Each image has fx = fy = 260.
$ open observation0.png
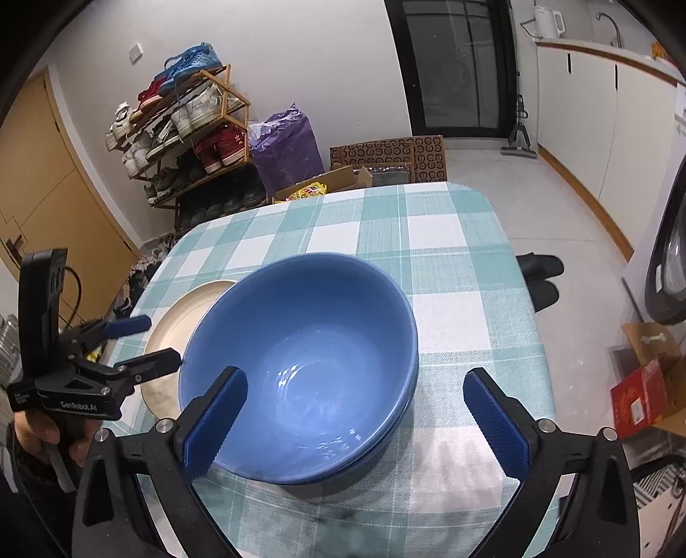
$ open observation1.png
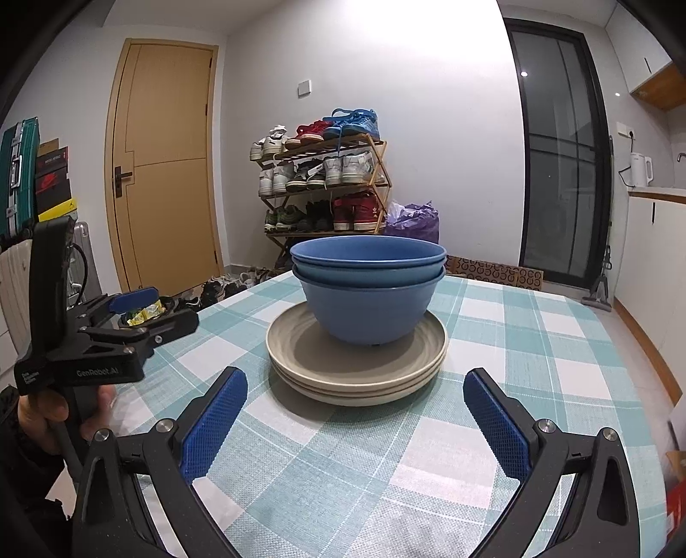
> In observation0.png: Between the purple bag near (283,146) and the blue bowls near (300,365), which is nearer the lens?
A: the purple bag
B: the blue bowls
B
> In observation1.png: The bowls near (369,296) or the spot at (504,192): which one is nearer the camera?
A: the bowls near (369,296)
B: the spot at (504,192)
A
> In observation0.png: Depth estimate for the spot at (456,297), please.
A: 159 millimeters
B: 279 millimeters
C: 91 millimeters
B
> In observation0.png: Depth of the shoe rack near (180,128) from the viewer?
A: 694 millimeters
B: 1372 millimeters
A
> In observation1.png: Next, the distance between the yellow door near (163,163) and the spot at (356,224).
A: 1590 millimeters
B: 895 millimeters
A
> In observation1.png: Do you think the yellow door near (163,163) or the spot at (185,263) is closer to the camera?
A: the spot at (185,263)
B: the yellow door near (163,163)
B
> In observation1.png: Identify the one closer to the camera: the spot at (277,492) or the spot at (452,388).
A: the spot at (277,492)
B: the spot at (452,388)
A
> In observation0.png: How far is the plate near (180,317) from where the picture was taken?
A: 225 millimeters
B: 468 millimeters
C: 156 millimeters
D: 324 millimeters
D
